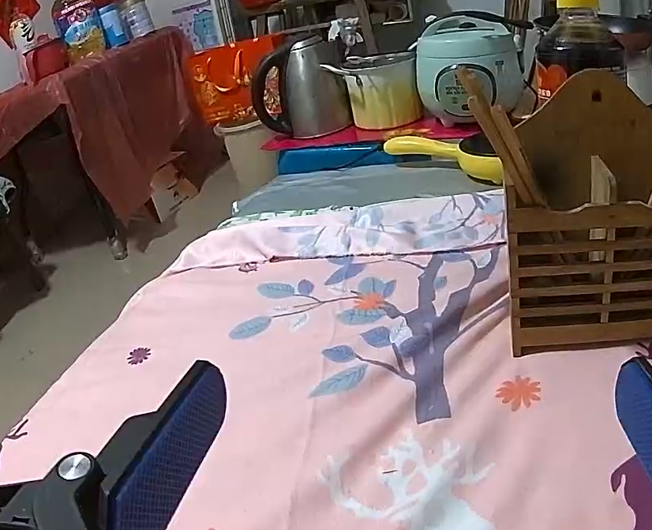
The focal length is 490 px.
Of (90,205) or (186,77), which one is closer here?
(186,77)

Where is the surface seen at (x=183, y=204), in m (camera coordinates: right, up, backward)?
(-0.659, 0.261, -2.148)

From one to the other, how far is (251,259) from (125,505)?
506 mm

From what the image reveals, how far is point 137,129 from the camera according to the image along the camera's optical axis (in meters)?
1.76

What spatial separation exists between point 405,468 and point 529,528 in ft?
0.27

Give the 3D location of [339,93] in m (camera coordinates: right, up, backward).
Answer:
(0.022, 0.371, -1.013)

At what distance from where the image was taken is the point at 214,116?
205.6 cm

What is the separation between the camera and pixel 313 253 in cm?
55.1

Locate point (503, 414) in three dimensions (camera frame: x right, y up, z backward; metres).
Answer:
(0.112, -0.100, -0.292)

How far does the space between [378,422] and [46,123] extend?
169.2 centimetres

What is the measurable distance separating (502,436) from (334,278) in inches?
10.19

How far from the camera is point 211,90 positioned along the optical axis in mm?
1994

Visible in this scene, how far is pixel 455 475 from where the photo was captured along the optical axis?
0.853 ft

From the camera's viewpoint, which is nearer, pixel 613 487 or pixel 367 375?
pixel 613 487

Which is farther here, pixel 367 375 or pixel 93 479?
pixel 367 375

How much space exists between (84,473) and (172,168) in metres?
2.14

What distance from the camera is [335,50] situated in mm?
1004

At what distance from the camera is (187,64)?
202.2 centimetres

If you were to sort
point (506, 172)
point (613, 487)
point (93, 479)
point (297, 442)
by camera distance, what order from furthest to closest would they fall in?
point (297, 442) > point (506, 172) > point (613, 487) > point (93, 479)

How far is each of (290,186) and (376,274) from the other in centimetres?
39.9

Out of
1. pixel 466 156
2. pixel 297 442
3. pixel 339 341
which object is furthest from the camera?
pixel 466 156

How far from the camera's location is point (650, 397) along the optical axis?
8.6 cm

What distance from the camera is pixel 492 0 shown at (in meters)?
2.04
